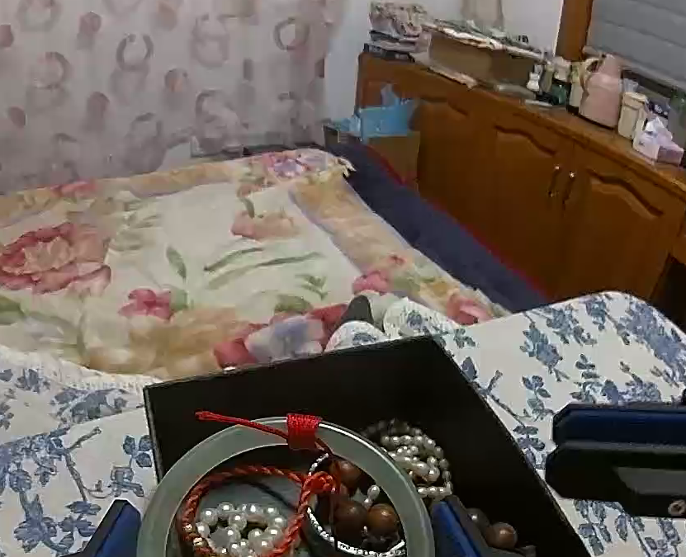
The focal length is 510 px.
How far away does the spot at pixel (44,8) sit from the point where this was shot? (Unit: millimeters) 1397 mm
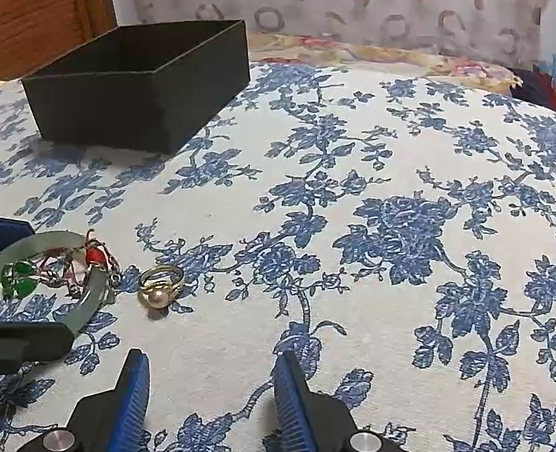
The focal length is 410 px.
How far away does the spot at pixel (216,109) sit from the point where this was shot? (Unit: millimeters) 290 mm
